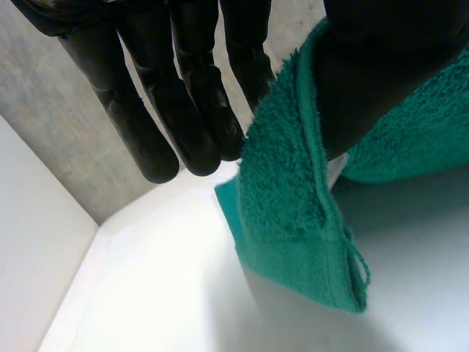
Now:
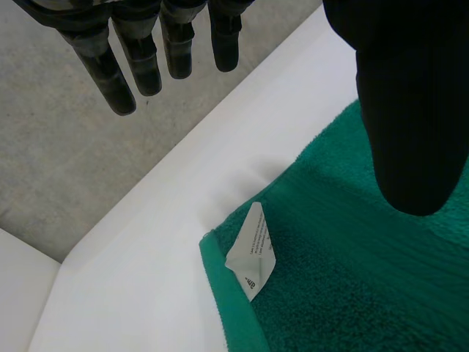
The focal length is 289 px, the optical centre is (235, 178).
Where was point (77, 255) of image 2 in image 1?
[115, 221]
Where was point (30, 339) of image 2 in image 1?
[74, 273]
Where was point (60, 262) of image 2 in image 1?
[99, 225]
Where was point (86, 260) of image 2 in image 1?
[125, 225]
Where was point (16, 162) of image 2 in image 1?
[87, 135]
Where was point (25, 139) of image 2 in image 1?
[99, 119]
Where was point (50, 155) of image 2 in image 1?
[114, 135]
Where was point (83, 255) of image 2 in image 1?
[121, 221]
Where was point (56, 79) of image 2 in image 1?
[135, 77]
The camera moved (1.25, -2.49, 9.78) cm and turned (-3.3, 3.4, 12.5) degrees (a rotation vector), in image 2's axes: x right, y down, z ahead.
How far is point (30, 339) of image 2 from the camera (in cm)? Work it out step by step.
In image 1: (74, 273)
Lens distortion: small
Corrected for the turn = (74, 273) rotated by (3.3, -3.4, -12.5) degrees = (78, 292)
Disparity in x = 78 − 30 = 48 px
Pixels from centre = 78 − 235 = -157 px
Depth = (focal length × move right − pixels from centre × move ahead) / disparity = (289 × 1.25 − (-157) × 9.78) / 48 = (361.25 − (-1535.46)) / 48 = 1896.71 / 48 = 39.5 cm
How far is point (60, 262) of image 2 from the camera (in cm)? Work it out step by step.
In image 1: (99, 225)
Lens distortion: small
Corrected for the turn = (99, 225) rotated by (3.3, -3.4, -12.5) degrees = (91, 240)
Disparity in x = 91 − 60 = 31 px
Pixels from centre = 91 − 235 = -144 px
Depth = (focal length × move right − pixels from centre × move ahead) / disparity = (289 × 1.25 − (-144) × 9.78) / 31 = (361.25 − (-1408.32)) / 31 = 1769.57 / 31 = 57.1 cm
